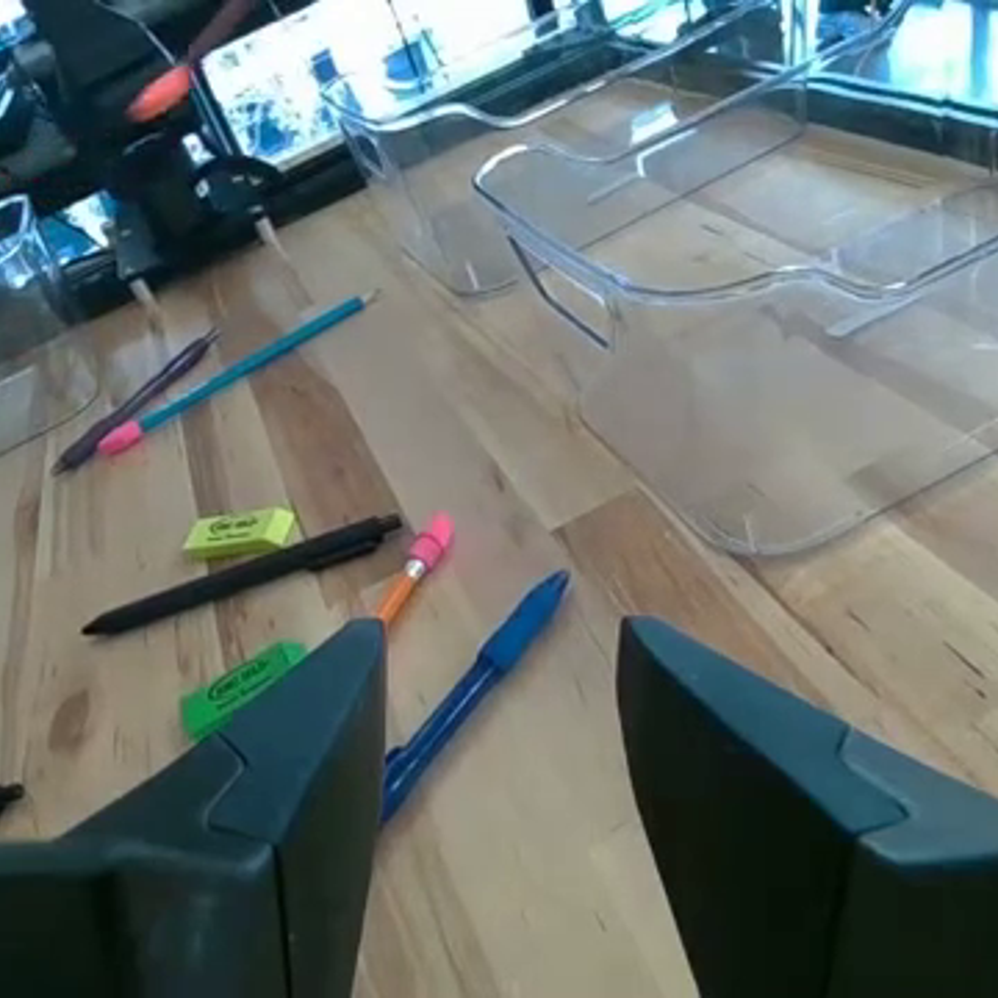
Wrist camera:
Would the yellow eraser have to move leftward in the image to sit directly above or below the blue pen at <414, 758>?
No

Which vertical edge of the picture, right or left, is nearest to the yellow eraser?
Left

